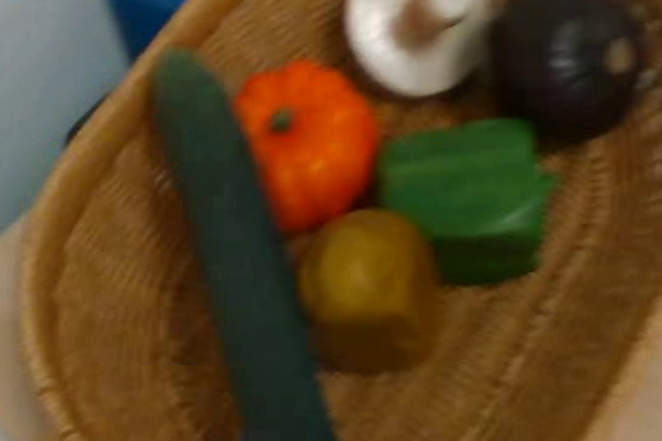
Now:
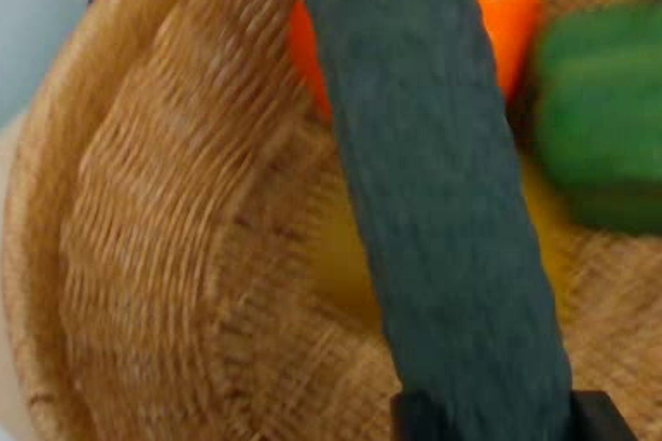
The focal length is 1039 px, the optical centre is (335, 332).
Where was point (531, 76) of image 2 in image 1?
[376, 176]
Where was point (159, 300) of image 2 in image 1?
[125, 340]
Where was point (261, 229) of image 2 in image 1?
[200, 292]
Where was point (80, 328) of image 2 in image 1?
[69, 355]
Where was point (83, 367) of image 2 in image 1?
[74, 377]
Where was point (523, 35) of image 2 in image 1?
[370, 151]
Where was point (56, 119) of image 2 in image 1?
[53, 210]
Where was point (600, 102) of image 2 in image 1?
[421, 189]
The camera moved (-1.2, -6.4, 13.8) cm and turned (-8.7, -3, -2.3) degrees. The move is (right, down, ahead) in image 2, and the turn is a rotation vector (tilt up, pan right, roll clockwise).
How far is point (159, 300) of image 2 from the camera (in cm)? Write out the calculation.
Match in image 1: (125, 340)
Lens distortion: small
Without the rotation = (125, 340) rotated by (8.7, 3, 2.3) degrees = (182, 174)
Shift in y = 174 - 300 = -126 px
Pixels from centre = 174 - 332 = -158 px
Depth = (focal length × move down - pixels from centre × move ahead) / shift = (1039 × (-6.4) - (-158) × 13.8) / (-126) = (-6649.6 - (-2180.4)) / (-126) = -4469.2 / (-126) = 35.5 cm
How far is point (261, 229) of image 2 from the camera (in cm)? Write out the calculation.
Match in image 1: (200, 292)
Lens distortion: small
Without the rotation = (200, 292) rotated by (8.7, 3, 2.3) degrees = (258, 128)
Shift in y = 128 - 229 = -101 px
Pixels from centre = 128 - 332 = -204 px
Depth = (focal length × move down - pixels from centre × move ahead) / shift = (1039 × (-6.4) - (-204) × 13.8) / (-101) = (-6649.6 - (-2815.2)) / (-101) = -3834.4 / (-101) = 38.0 cm
